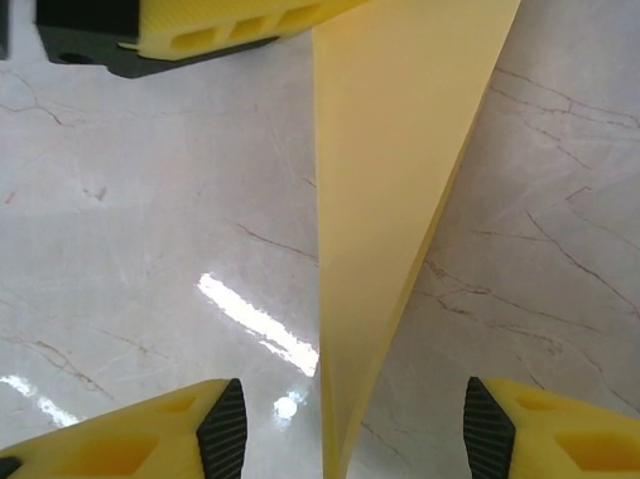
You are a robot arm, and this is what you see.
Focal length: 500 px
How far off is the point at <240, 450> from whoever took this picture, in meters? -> 0.093
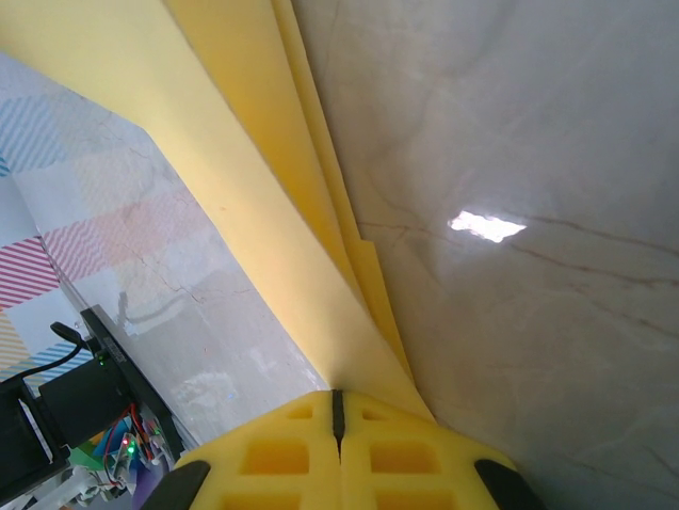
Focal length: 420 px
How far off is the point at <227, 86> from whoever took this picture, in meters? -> 0.071
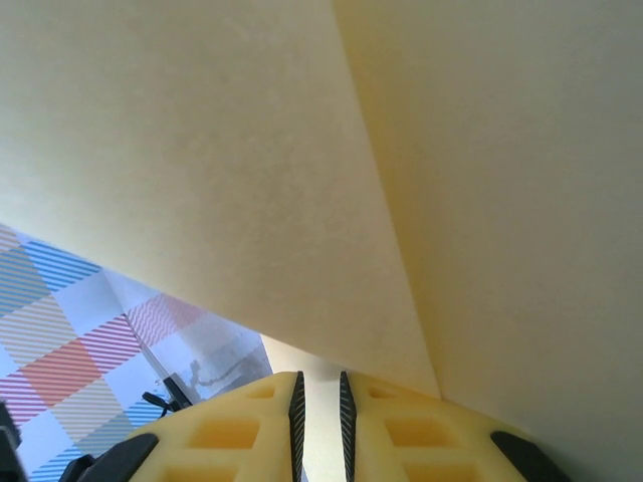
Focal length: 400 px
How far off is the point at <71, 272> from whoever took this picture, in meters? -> 0.623
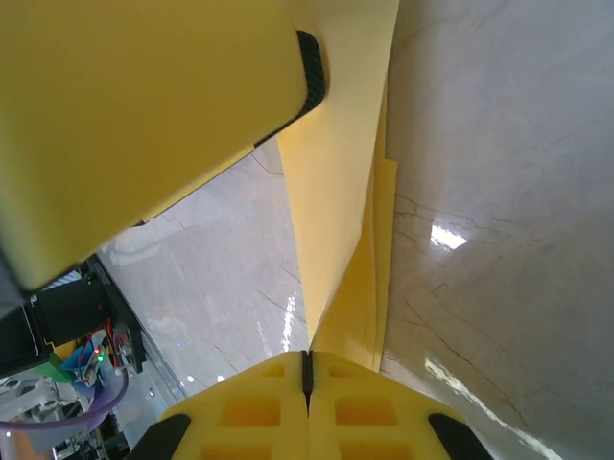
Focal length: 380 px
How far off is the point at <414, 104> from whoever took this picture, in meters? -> 0.074
